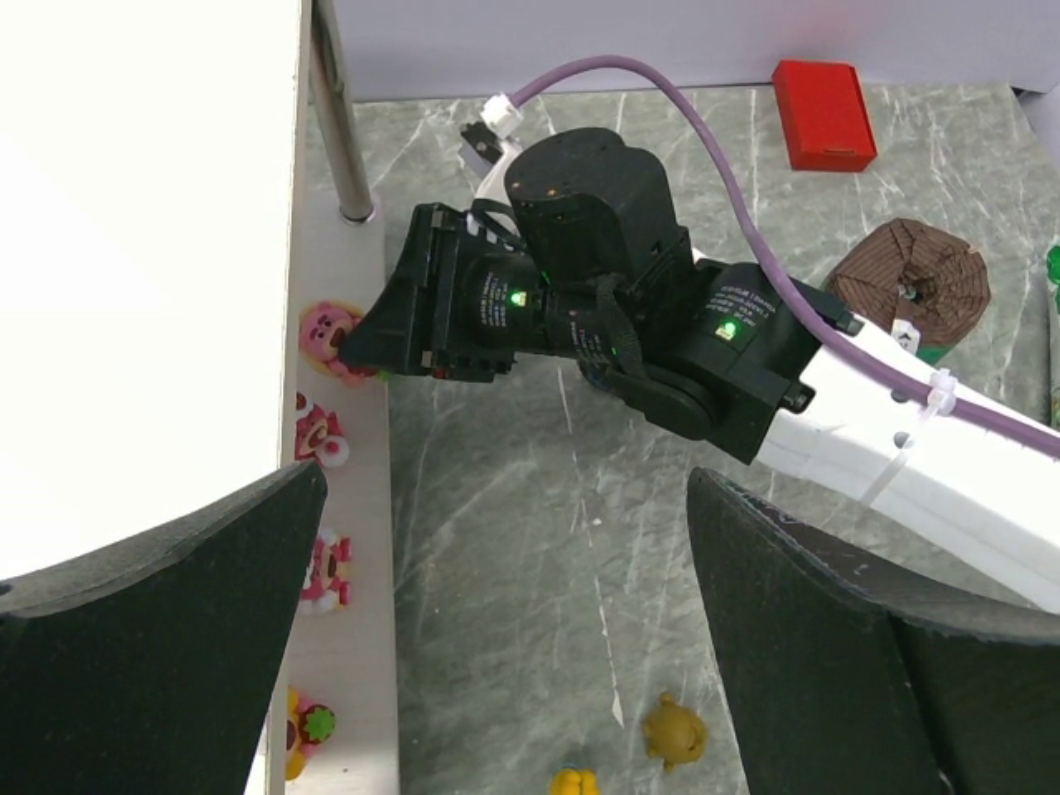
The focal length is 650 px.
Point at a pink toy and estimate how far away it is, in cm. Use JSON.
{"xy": [328, 322], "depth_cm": 45.3}
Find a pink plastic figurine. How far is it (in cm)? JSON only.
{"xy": [325, 588], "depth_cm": 39.3}
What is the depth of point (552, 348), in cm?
35.9
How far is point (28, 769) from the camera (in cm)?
6.8
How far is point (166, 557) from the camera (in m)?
0.09
